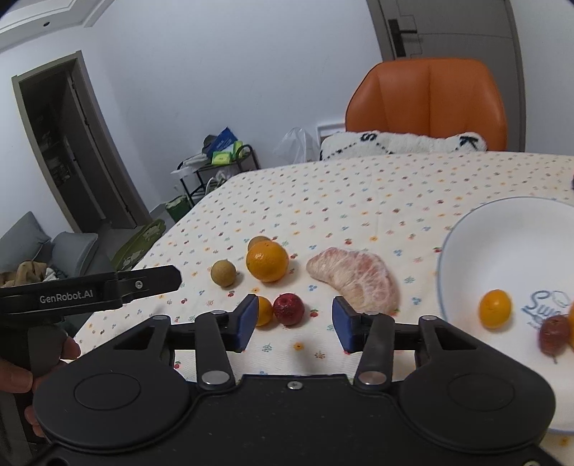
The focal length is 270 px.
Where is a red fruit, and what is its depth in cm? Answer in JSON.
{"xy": [287, 306], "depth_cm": 19.8}
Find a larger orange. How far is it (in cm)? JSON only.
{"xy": [266, 259], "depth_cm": 23.4}
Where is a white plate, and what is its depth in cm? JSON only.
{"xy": [513, 245], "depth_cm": 17.4}
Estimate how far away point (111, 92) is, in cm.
189.5
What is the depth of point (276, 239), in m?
0.305
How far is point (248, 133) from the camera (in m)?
1.822
